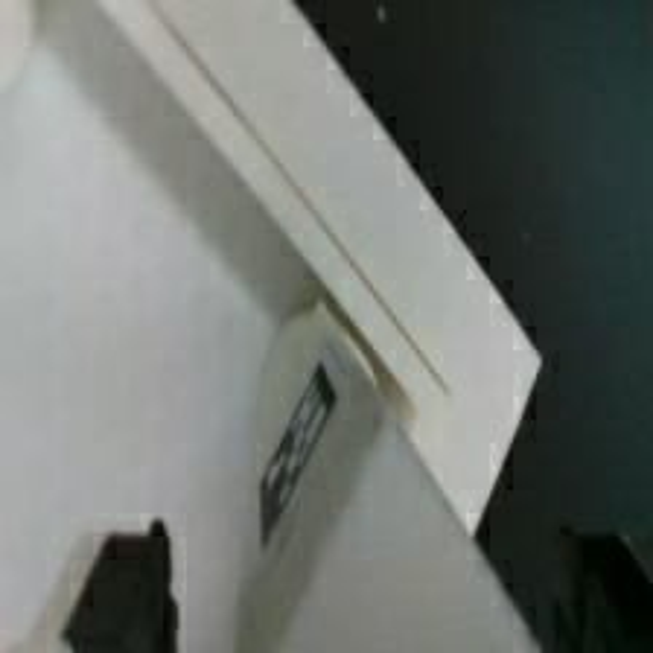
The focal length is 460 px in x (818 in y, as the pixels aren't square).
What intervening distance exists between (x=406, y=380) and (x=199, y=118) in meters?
0.066

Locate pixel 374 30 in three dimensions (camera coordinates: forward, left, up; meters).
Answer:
(0.146, -0.014, 0.052)

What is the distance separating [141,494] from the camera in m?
0.144

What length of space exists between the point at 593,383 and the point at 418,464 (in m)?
0.136

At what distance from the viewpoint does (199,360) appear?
0.144 meters

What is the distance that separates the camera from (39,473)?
139 mm

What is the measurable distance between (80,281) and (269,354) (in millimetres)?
57

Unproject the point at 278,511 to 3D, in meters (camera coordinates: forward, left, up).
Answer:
(0.083, 0.010, -0.019)

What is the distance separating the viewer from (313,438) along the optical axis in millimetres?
84

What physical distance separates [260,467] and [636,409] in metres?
0.146

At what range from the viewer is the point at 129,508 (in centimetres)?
14.4

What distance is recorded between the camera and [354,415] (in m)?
0.071

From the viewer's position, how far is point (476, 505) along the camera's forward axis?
0.435ft

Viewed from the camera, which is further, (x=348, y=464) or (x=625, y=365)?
(x=625, y=365)

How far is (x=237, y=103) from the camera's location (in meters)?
0.114

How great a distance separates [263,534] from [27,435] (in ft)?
0.308

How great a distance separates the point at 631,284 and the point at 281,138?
0.438 feet

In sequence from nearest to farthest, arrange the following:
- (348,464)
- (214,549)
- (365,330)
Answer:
(348,464) → (365,330) → (214,549)

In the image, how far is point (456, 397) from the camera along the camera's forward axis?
0.424 feet

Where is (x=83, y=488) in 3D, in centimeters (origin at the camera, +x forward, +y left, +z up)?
(14.1, 7.6, -2.9)

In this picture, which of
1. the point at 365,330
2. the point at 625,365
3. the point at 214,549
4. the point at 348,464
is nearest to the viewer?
the point at 348,464

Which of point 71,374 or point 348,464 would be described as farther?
point 71,374

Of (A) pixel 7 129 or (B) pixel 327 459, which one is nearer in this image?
(B) pixel 327 459
